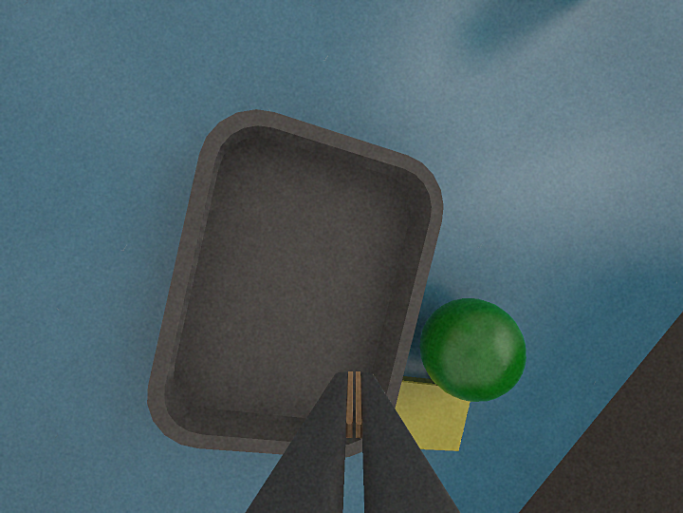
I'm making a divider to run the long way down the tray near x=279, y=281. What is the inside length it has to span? Around 7 inches.
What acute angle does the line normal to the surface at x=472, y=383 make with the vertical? Around 36 degrees.
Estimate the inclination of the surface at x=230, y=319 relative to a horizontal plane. Around 0 degrees.
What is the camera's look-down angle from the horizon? Around 74 degrees.
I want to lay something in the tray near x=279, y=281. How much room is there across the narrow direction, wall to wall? Around 5 inches.
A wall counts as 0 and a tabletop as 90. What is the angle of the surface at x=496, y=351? Around 70 degrees.
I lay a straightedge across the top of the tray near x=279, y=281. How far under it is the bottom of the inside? Around 1 inch.
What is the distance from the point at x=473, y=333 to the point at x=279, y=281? Around 5 inches.
